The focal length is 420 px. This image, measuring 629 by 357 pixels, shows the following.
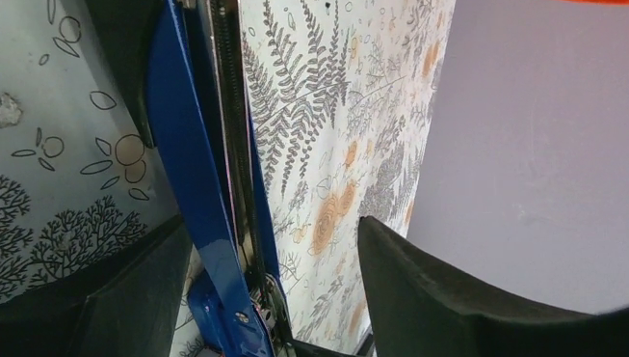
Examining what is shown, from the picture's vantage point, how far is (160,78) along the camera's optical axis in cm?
9.7

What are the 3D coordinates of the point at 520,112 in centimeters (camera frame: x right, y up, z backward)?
(29.6, 9.6, -61.8)

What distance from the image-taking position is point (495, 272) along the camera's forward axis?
27.63 inches

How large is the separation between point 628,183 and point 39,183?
69.3cm

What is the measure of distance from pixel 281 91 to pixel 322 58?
0.044 meters

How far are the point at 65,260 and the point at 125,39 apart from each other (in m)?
0.062

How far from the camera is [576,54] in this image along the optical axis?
57.0cm

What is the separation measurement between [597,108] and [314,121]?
0.511 meters

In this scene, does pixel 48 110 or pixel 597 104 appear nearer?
pixel 48 110

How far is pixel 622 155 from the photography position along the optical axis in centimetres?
58.1

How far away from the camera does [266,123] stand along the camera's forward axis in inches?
7.38

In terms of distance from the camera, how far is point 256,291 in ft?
0.507

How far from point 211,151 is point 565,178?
638 mm

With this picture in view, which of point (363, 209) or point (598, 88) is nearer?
point (363, 209)

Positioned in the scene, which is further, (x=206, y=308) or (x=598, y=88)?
(x=598, y=88)

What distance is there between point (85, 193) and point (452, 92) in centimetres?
61.8

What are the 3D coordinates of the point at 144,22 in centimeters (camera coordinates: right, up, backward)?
(-3.8, 3.5, -8.9)

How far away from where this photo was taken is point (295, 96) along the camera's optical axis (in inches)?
8.18

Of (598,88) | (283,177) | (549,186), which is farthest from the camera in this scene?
(549,186)

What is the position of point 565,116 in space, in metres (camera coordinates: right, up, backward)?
(0.345, 0.086, -0.595)

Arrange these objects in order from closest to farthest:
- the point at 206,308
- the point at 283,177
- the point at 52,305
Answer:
the point at 52,305, the point at 206,308, the point at 283,177

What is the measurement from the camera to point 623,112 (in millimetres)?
567

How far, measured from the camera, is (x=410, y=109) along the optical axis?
469 millimetres
